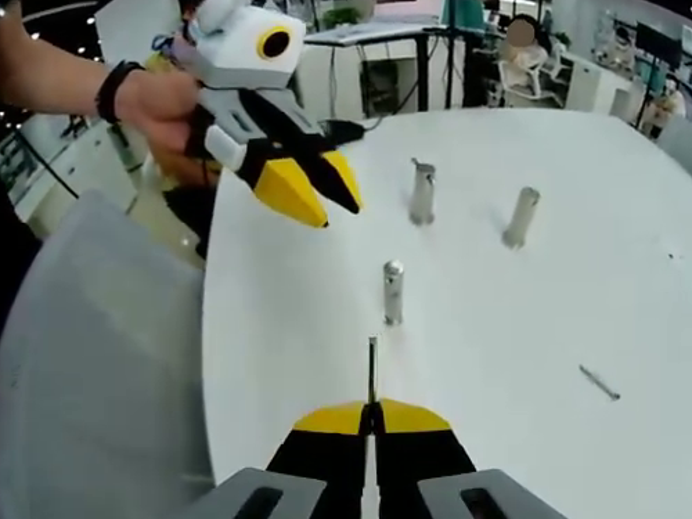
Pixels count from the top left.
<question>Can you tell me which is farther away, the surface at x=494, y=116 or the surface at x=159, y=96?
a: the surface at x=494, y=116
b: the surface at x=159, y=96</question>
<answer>a</answer>
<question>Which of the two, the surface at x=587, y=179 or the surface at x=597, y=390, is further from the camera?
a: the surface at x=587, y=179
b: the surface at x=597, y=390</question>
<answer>a</answer>
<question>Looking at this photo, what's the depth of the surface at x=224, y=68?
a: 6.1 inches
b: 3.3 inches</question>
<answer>a</answer>
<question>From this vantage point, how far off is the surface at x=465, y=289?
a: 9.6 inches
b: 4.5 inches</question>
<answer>a</answer>
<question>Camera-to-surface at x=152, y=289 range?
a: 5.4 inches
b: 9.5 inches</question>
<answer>b</answer>
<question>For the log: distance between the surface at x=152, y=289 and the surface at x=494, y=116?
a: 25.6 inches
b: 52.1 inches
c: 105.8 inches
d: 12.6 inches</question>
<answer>a</answer>
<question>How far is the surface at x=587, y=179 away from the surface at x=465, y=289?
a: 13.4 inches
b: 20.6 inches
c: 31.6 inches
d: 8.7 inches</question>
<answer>a</answer>
